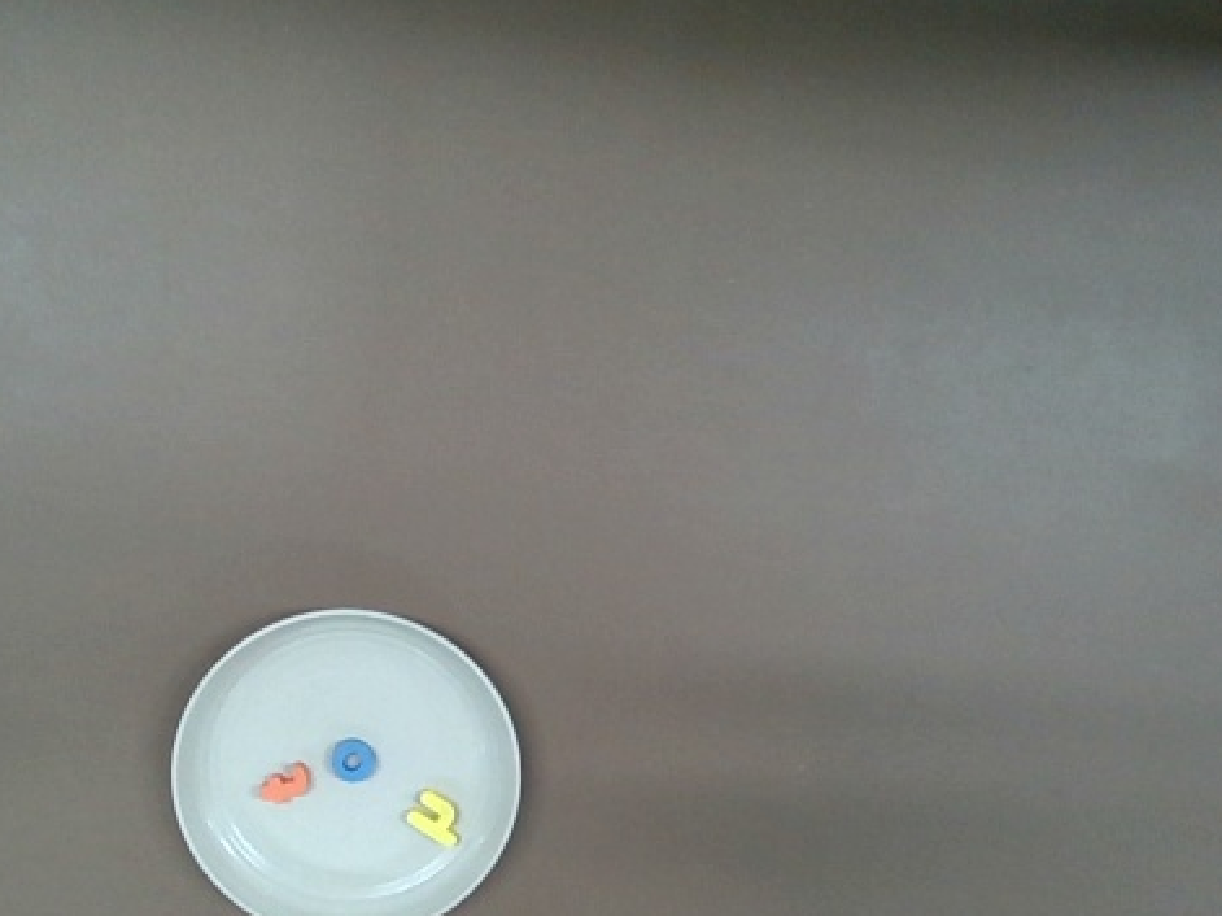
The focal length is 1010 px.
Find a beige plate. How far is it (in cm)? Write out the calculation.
Pixel: (346, 896)
Edges: (172, 775), (522, 775)
Size in the image = 522 - 172 = 350 px
Physical size: about 19.9 cm
Distance = focal length * physical size / size in the image = 1010 * 19.9 / 350 = 57.4 cm
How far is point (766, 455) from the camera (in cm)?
57.3
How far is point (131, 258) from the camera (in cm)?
54.7
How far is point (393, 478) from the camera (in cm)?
57.0
